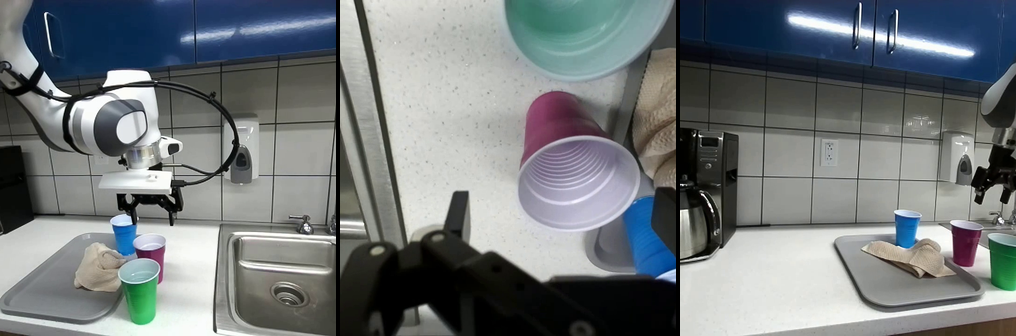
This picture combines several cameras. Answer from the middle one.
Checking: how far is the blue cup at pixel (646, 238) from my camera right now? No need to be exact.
37 cm

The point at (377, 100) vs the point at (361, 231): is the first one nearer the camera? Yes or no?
Yes

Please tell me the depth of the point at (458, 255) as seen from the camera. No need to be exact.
11 cm

